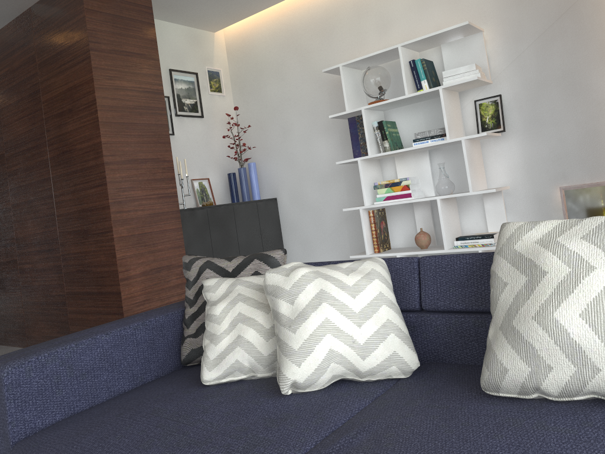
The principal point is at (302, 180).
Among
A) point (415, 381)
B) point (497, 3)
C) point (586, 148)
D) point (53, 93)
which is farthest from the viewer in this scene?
point (53, 93)

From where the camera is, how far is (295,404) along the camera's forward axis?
53.4 inches

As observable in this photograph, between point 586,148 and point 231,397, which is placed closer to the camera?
point 231,397

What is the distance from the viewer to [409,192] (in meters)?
3.66

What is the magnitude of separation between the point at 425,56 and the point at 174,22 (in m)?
2.20

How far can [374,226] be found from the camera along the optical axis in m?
3.87

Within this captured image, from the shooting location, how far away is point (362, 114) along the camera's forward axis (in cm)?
380

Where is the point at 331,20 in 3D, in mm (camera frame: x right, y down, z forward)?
(240, -1314, 4289)

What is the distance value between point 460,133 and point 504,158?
1.08ft

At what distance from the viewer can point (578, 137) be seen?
3.23 m

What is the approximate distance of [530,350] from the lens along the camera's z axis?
114cm

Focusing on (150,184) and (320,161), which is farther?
(320,161)

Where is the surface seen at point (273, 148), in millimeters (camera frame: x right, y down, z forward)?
(-266, -288, 4746)

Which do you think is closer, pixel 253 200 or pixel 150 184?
pixel 150 184

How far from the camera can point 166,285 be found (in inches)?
142

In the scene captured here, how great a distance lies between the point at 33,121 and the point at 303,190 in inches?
86.4

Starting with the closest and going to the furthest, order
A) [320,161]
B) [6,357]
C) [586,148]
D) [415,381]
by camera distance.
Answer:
[415,381] < [6,357] < [586,148] < [320,161]

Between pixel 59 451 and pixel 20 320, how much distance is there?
11.2 ft

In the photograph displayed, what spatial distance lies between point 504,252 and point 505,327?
21cm

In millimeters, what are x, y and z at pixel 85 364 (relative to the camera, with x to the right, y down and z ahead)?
(-676, 574, 1628)

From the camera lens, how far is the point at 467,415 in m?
1.13

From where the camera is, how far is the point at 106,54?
138 inches

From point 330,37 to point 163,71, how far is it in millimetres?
1431
